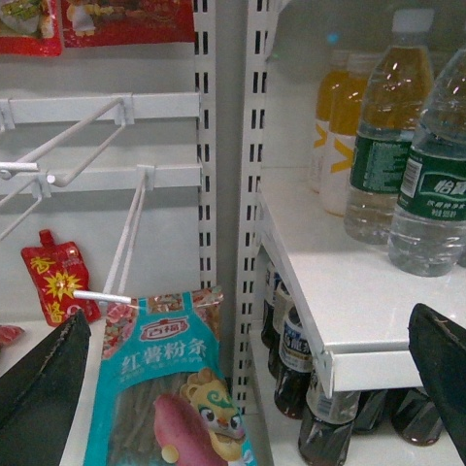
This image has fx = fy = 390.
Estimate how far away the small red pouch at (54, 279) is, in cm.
64.0
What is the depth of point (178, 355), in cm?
54.3
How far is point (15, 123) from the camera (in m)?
0.497
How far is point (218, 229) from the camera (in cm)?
65.7
